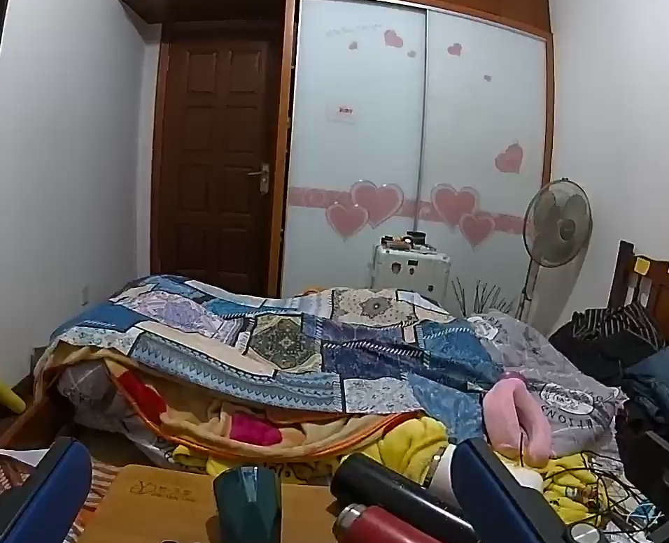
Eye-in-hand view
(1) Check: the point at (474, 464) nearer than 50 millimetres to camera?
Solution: No
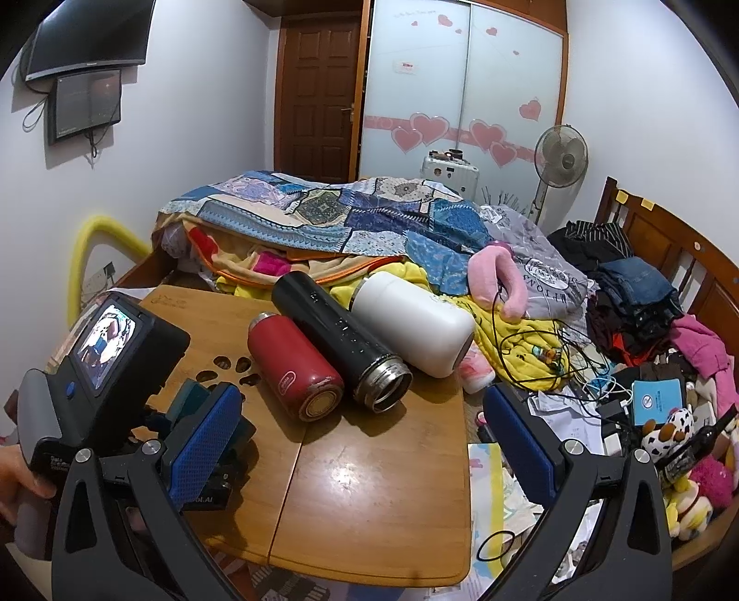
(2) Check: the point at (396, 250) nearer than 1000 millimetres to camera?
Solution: Yes
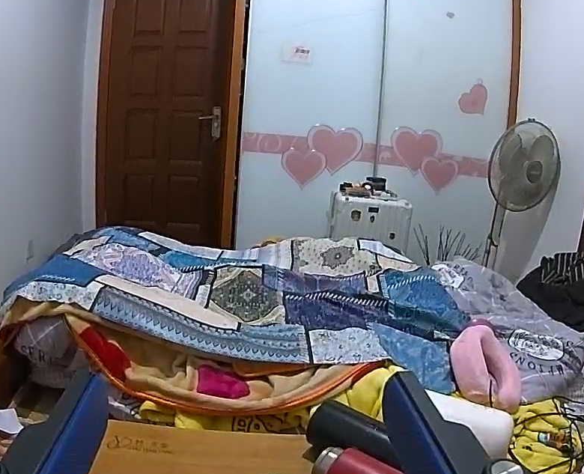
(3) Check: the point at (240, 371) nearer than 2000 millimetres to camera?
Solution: Yes
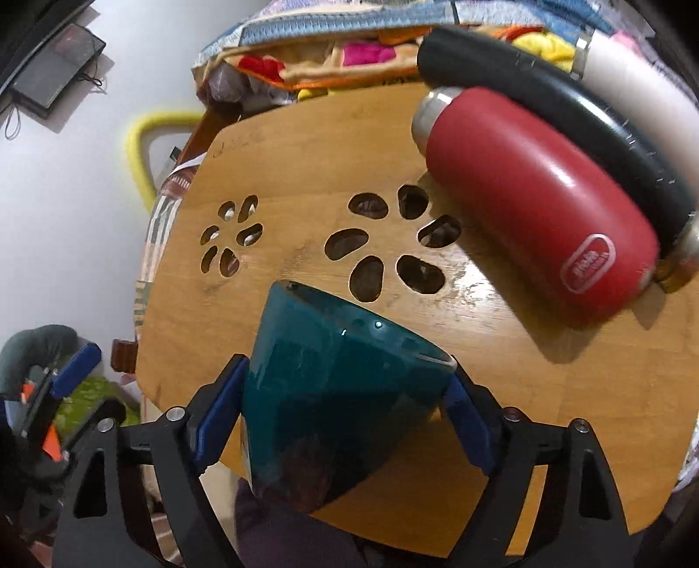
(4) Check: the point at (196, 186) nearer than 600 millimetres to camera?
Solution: Yes
